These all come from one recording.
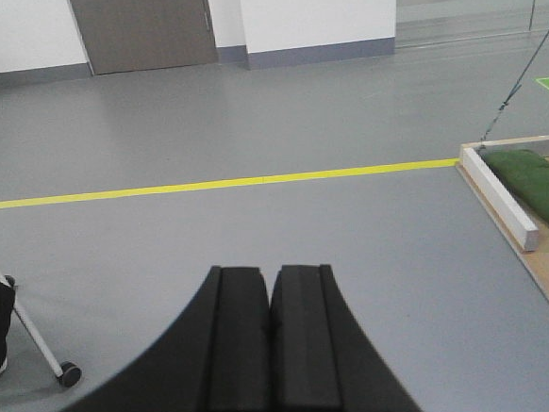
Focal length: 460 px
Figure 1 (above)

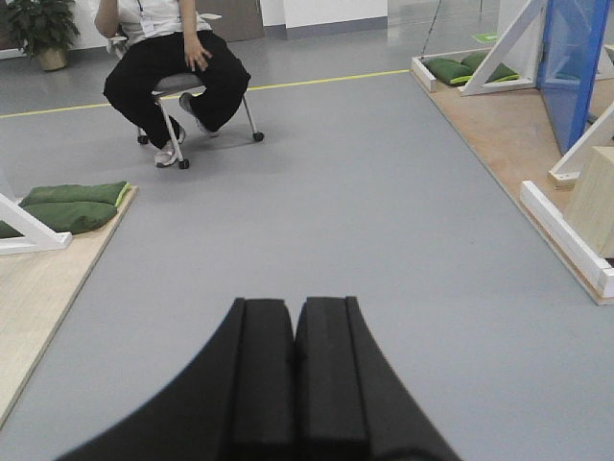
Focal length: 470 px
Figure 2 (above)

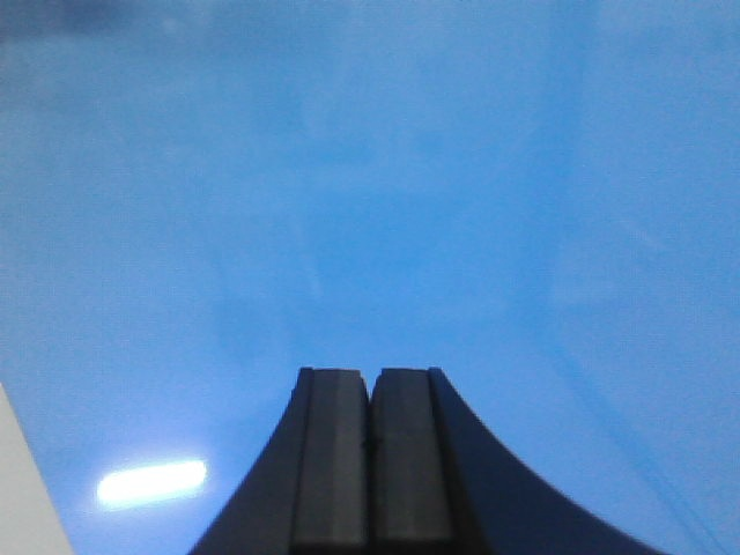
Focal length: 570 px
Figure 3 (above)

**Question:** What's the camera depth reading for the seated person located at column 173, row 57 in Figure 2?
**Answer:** 2.1 metres

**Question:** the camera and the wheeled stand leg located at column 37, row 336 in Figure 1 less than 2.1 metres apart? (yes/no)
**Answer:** yes

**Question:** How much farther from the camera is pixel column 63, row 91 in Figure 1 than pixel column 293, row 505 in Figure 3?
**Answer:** 3.1 metres

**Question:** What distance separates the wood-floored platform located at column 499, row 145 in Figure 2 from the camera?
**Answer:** 2.1 metres

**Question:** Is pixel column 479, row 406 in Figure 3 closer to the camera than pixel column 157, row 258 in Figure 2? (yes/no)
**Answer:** yes

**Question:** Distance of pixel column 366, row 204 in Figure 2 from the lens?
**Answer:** 1.9 metres

